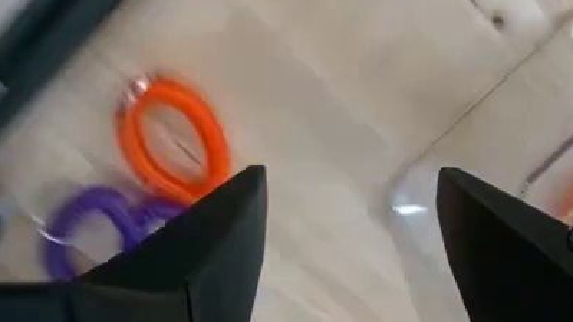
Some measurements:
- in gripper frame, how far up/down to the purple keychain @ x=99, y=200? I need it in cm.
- Move the gripper 4.4 cm down.
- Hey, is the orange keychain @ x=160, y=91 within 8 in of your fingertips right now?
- yes
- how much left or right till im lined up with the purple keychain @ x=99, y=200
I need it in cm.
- From here, 10.0 cm left.
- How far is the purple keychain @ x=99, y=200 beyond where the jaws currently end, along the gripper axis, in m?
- 0.069 m along the approach axis.
